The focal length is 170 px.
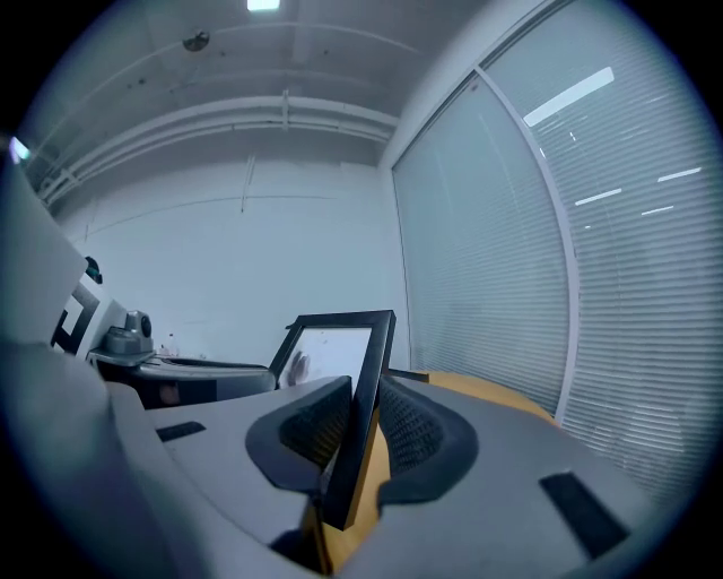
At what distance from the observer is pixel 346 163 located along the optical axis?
1.75 metres

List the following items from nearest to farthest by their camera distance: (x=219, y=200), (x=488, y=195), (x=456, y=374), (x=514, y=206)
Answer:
(x=514, y=206) < (x=488, y=195) < (x=456, y=374) < (x=219, y=200)

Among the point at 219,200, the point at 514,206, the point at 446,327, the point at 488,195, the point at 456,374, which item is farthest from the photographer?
the point at 219,200

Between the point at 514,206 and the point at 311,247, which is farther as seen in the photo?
the point at 311,247

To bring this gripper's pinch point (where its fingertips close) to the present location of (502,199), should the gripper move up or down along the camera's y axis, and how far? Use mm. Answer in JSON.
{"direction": "up", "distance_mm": 498}

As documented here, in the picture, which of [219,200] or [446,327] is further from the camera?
[219,200]

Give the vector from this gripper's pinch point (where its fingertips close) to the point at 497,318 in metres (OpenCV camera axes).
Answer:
(0.677, 0.086, 0.623)

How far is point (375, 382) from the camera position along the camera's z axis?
10.8 cm

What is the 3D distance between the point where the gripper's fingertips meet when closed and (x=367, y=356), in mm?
17

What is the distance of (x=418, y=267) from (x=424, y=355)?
0.71m

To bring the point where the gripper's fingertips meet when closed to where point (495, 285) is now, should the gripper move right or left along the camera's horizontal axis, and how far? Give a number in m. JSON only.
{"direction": "right", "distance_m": 0.665}

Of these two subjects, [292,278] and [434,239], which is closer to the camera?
[434,239]

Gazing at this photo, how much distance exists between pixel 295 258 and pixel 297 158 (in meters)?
1.18

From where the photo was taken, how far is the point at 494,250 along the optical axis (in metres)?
0.73

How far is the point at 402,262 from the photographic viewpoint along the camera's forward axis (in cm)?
151.6

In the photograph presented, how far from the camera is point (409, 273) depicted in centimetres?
144.7

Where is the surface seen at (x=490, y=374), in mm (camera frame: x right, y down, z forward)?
(678, 451, 742)

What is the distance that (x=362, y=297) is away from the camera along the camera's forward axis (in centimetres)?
168.9

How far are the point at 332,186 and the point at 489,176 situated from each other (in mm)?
1511

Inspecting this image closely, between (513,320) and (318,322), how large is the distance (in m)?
0.90

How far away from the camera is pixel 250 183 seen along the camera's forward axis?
1403 millimetres

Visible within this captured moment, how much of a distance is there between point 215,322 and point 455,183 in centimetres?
218.5

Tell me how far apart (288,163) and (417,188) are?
1412 millimetres

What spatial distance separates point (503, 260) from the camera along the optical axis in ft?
2.26

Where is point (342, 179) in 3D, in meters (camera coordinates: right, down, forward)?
(-0.239, -1.249, 1.716)

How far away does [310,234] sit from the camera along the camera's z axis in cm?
157.4

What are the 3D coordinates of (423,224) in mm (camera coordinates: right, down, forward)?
(452, -509, 1232)
